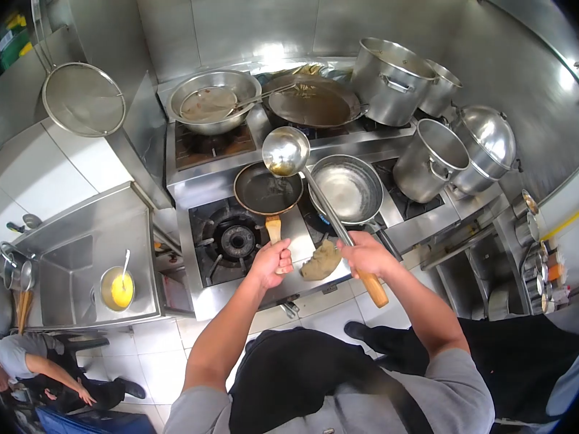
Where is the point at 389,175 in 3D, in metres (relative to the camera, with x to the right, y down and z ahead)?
(0.474, -0.195, 0.967)

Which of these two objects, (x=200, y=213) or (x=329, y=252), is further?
(x=200, y=213)

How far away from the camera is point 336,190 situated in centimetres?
84.6

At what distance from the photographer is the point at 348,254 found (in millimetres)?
428

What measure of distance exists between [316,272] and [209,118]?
2.234 feet

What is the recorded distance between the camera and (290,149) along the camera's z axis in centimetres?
64.8

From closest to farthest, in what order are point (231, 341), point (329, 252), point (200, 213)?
point (231, 341) → point (329, 252) → point (200, 213)

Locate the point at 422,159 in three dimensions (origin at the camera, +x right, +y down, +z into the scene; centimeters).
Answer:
(49.7, -21.2, 70.6)

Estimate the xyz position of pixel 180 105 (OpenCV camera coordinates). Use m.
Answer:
(-0.433, -0.447, 0.733)

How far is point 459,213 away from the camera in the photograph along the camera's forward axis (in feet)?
2.959

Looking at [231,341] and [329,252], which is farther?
[329,252]

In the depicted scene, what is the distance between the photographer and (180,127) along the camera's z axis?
0.853m

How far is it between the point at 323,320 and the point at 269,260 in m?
1.066

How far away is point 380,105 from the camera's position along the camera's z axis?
0.863 m

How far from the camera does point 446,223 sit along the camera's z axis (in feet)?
3.169

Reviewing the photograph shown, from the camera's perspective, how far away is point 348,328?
1.320 m

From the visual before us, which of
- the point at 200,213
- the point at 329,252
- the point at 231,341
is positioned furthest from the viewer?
the point at 200,213

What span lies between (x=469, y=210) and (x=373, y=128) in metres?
0.694

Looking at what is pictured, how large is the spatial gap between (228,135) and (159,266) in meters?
0.815

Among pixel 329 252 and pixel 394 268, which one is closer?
pixel 394 268

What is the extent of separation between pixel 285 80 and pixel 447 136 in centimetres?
77.6

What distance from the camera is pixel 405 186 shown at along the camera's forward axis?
86.8 cm

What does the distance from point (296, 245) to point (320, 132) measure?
50.7cm
